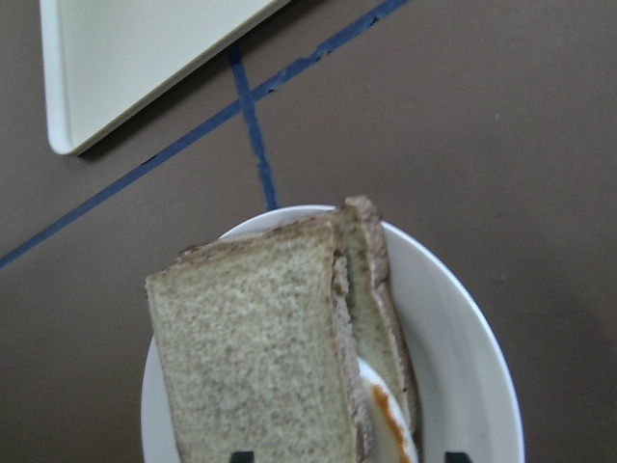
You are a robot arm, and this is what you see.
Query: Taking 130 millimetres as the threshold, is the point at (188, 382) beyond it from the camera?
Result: yes
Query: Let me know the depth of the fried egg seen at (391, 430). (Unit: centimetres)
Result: The camera is 18.2 centimetres from the fried egg seen at (391, 430).
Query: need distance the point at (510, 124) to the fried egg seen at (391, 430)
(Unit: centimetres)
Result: I get 15.2 centimetres.
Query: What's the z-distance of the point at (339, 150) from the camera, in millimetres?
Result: About 263 millimetres from the camera.
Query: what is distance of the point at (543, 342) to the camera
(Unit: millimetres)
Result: That's 195 millimetres.
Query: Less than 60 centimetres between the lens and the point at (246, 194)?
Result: yes
